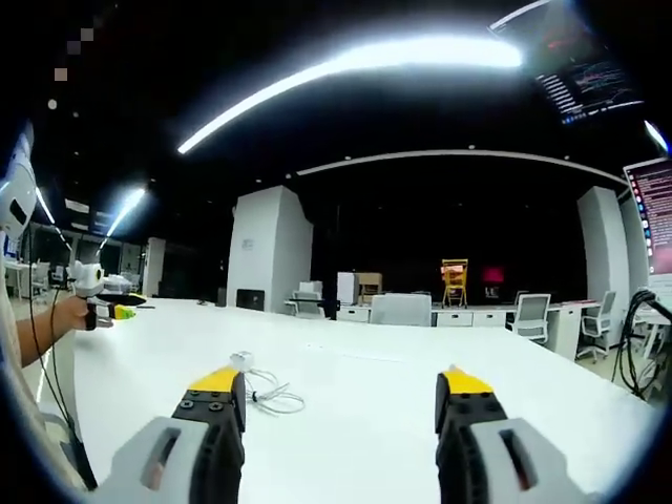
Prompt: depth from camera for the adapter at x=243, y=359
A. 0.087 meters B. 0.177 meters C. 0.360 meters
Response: C.

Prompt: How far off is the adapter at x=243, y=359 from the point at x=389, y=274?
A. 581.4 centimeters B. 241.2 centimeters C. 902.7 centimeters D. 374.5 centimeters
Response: D.

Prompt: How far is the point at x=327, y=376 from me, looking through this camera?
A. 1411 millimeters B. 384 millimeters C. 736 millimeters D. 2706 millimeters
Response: B.

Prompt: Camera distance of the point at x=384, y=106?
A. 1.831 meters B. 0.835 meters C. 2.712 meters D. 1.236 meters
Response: A.

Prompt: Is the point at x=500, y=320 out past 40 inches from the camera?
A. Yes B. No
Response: A.

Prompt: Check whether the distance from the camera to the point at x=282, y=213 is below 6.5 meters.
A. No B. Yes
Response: B.

